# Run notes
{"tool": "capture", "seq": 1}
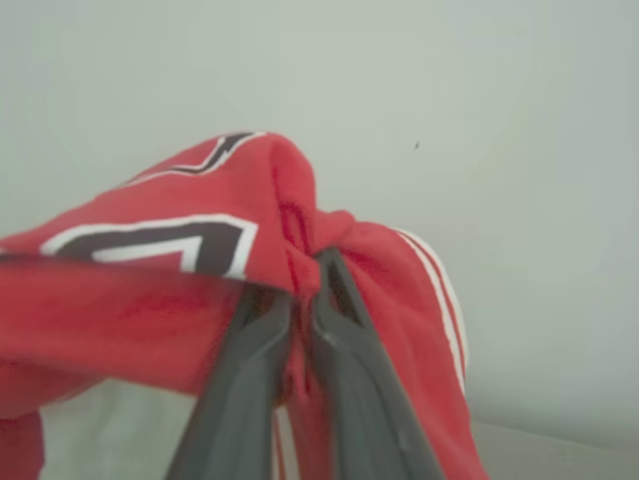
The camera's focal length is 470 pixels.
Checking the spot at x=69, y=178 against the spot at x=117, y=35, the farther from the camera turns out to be the spot at x=69, y=178.
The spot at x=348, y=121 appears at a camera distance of 49.7cm.
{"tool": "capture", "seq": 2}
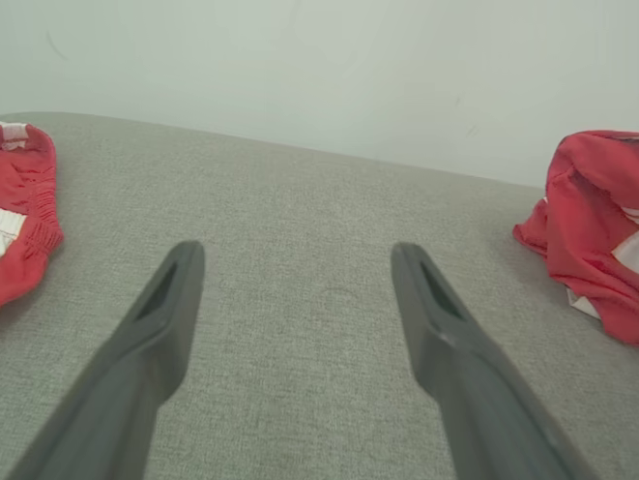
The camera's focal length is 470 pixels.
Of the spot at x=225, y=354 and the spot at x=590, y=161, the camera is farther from the spot at x=590, y=161.
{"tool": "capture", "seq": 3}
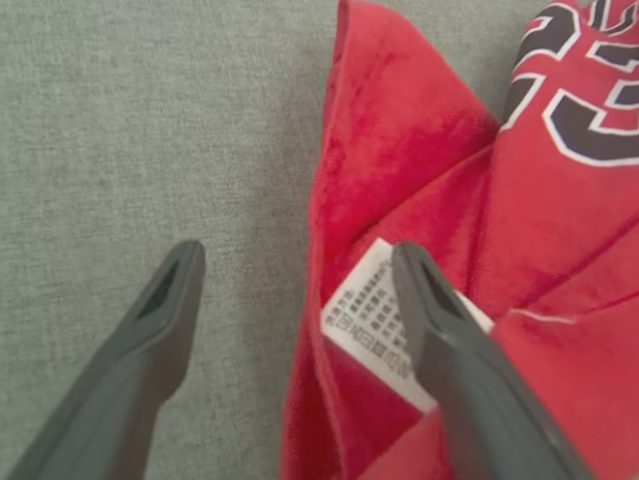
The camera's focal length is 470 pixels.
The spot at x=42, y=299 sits 11.6cm from the camera.
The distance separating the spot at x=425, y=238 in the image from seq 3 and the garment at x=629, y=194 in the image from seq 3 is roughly 5.8cm.
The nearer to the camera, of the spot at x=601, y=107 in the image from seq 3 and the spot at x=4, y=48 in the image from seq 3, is the spot at x=4, y=48 in the image from seq 3.
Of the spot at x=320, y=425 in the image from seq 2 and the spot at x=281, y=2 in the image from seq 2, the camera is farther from the spot at x=281, y=2 in the image from seq 2.
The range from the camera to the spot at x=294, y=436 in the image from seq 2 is 21.0cm.
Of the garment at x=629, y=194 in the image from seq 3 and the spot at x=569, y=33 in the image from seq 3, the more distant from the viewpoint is the spot at x=569, y=33 in the image from seq 3.
